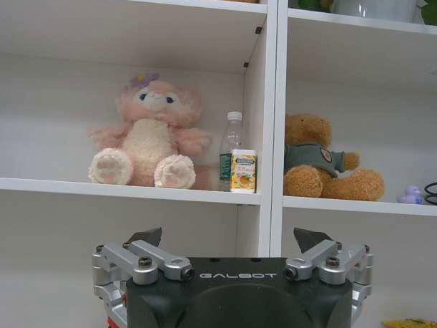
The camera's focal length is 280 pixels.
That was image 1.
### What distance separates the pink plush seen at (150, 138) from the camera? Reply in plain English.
It's about 0.560 m away.

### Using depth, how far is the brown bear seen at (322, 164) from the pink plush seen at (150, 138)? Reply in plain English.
It's about 0.364 m.

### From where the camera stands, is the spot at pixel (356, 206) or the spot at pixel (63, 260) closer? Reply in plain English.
Should be the spot at pixel (356, 206).

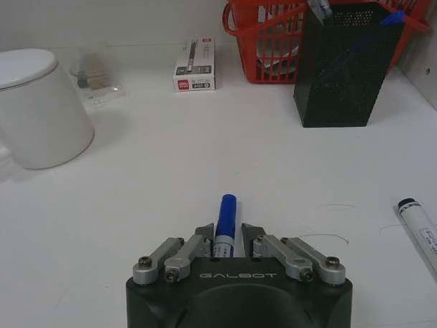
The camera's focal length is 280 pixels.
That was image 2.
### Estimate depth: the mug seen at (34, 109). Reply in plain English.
0.254 m.

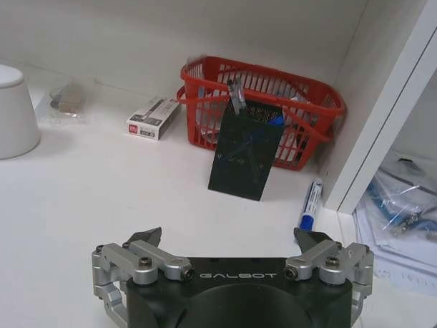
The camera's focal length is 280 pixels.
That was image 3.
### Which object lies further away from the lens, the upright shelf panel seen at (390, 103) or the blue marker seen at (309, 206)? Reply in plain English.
The blue marker sits farther back.

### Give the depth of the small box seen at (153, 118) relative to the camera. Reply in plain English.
0.475 m from the camera.

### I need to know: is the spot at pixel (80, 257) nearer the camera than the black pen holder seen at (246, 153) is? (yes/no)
yes

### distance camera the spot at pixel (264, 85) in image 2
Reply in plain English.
Roughly 0.397 m from the viewpoint.

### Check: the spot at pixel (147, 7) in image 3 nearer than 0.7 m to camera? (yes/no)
yes

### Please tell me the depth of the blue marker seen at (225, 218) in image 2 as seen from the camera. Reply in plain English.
Estimated at 0.219 m.

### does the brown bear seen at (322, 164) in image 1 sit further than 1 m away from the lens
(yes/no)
no

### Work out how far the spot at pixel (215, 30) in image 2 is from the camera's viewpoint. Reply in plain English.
The spot at pixel (215, 30) in image 2 sits about 0.512 m away.

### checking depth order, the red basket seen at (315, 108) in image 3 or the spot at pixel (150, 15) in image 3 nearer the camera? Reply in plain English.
The red basket seen at (315, 108) in image 3 is nearer.

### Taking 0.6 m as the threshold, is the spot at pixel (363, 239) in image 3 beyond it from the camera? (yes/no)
no

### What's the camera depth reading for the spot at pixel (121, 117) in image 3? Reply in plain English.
I'd estimate 0.510 m.

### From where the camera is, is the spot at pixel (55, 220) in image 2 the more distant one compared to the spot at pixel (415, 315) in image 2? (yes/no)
yes

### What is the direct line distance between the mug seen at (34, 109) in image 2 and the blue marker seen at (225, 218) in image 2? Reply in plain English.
Roughly 0.202 m.

